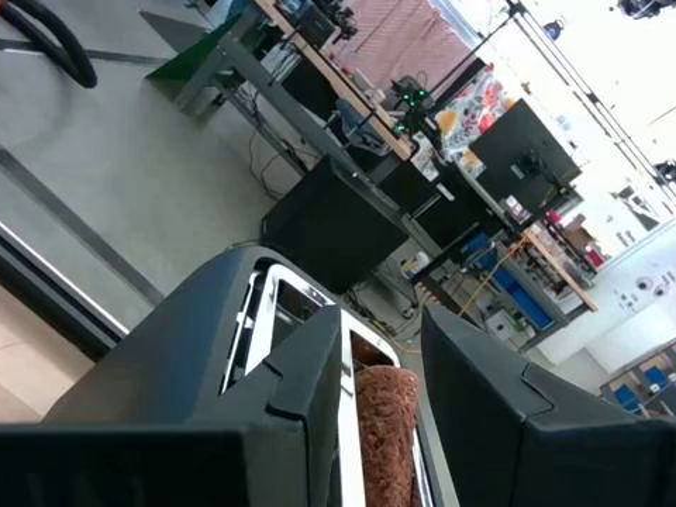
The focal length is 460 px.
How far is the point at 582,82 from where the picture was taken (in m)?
3.311

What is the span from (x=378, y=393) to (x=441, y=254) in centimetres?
307.8

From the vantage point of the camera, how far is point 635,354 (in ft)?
13.408

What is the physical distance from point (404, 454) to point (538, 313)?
426.7cm

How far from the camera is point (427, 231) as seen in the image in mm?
3143

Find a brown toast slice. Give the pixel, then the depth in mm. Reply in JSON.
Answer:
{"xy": [383, 431], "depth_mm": 194}

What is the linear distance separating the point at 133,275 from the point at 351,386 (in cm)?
159.7

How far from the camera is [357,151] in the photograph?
2428mm

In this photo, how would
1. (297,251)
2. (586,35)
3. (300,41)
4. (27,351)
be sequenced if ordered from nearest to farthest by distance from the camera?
(27,351) < (300,41) < (297,251) < (586,35)

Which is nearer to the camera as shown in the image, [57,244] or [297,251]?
[57,244]

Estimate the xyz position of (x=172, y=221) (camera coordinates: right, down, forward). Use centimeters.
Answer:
(-71.3, -13.7, 199.8)

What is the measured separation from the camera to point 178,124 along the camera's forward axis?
2652 millimetres

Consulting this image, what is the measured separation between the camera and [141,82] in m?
2.663

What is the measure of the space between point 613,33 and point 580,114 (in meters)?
0.576

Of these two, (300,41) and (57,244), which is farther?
(300,41)

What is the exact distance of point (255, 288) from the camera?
19.1 cm

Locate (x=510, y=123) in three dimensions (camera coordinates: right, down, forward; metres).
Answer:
(1.019, -0.769, 2.669)

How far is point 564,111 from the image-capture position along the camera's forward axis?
134.65 inches
